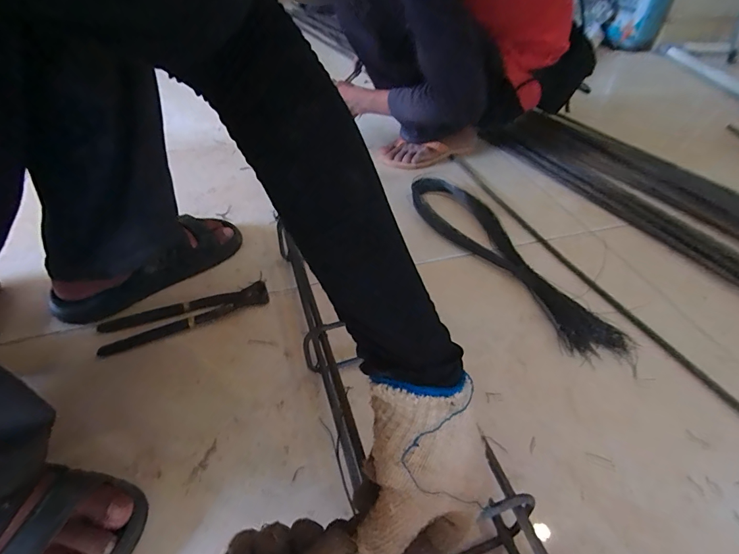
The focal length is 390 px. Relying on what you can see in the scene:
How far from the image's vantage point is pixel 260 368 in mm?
482

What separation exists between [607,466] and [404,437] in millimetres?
315

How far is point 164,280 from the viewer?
1.865 feet

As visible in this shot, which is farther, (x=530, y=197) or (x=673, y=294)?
(x=530, y=197)

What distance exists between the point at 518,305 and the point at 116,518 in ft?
1.697

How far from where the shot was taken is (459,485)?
234 millimetres

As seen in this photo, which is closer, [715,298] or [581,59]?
[715,298]

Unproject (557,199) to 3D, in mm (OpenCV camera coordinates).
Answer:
(376, -157, 795)

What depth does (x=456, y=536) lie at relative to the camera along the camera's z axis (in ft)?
0.852

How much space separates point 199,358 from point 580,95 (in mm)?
1232

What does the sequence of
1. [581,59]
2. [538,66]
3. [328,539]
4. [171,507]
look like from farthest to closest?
[538,66]
[581,59]
[171,507]
[328,539]

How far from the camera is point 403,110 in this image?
753mm

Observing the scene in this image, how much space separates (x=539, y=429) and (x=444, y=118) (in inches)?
21.26

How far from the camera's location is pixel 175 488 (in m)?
0.384

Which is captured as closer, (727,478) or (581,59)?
(727,478)

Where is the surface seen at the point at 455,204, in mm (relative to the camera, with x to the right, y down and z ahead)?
(160, -136, 733)

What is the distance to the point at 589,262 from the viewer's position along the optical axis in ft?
2.184

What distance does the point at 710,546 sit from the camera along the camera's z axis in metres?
0.378

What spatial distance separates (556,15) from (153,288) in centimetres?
74.7

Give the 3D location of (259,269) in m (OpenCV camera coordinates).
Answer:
(-0.176, -0.012, 0.611)

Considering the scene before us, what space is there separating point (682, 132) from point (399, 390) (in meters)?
1.250

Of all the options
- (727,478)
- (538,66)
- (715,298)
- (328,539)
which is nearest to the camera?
(328,539)

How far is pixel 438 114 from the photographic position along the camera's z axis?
2.330 feet
